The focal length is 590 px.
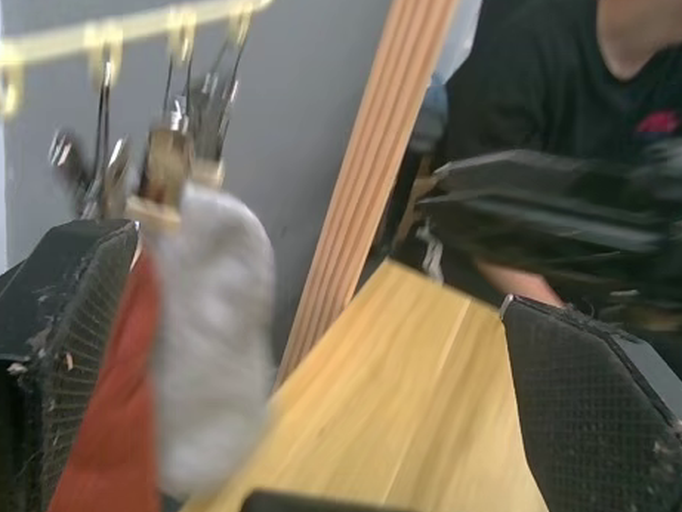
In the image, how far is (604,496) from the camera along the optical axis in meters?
0.08

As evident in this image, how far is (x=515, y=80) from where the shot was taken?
0.89 m

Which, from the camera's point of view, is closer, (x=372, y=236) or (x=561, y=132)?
(x=372, y=236)

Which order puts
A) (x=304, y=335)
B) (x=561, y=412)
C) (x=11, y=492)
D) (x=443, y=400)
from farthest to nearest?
(x=304, y=335) > (x=443, y=400) > (x=561, y=412) > (x=11, y=492)

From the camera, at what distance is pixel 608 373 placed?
0.08 m

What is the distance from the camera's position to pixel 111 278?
0.279ft

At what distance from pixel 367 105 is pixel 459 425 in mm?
249

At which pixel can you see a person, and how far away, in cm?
(585,71), 88.7 cm

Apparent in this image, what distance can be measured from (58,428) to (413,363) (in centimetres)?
43.3

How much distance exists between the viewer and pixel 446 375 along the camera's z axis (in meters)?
0.47

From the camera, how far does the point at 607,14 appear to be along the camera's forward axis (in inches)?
34.47

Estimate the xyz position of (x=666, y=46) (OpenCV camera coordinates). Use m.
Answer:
(0.476, -0.307, 0.886)

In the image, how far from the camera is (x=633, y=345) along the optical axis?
86 mm

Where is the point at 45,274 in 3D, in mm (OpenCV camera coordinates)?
(-38, 2, 72)

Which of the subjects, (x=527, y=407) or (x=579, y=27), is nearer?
(x=527, y=407)

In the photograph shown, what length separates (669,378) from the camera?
0.08 meters

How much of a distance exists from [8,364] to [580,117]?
0.95m

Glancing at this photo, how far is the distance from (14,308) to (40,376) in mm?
11
